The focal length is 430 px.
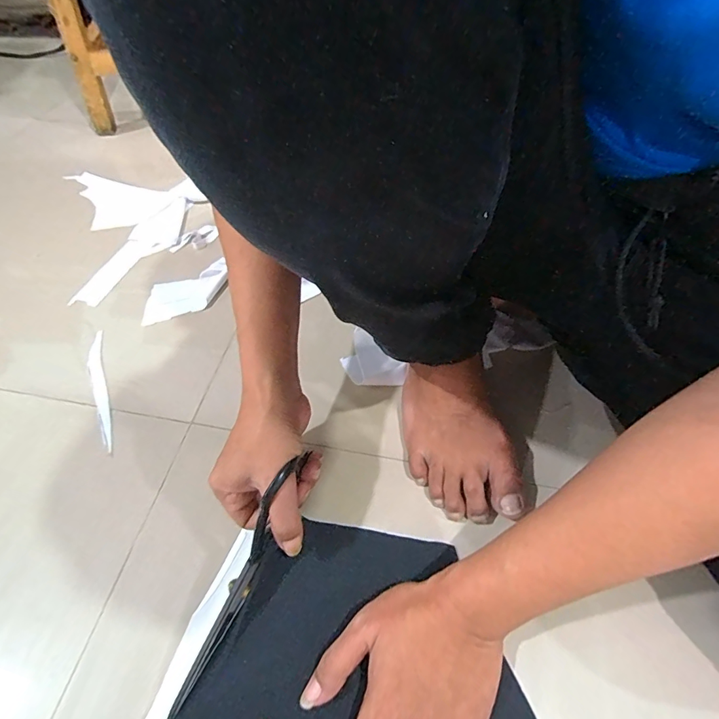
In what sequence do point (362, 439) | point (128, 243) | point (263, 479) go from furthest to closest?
point (128, 243), point (362, 439), point (263, 479)

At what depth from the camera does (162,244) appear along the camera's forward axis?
0.65 m

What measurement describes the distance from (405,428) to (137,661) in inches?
11.74

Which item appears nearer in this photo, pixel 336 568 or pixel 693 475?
pixel 693 475

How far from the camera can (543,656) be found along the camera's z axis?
0.34 m

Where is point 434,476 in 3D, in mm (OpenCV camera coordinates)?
(72, 112, 412)

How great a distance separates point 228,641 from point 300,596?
0.210 ft

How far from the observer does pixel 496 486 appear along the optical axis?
398 mm

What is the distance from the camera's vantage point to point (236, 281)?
1.203ft

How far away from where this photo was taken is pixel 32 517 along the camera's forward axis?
0.44m

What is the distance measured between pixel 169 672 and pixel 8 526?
0.26m

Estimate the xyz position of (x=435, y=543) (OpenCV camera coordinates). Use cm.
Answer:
(6.9, 16.7, 39.2)

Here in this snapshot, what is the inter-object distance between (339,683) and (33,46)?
1533mm

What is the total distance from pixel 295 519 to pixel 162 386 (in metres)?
0.24

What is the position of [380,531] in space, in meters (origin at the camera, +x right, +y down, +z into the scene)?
(0.019, 0.160, 0.403)

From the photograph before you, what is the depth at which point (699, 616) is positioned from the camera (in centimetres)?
35.7

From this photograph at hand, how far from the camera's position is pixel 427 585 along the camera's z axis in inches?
13.37

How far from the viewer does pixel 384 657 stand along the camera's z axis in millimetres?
312

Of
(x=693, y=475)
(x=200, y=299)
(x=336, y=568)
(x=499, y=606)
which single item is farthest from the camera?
(x=200, y=299)

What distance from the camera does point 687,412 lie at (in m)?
0.24

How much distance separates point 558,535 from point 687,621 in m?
0.20

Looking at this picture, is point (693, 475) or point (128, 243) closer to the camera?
point (693, 475)

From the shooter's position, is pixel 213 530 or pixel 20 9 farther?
pixel 20 9
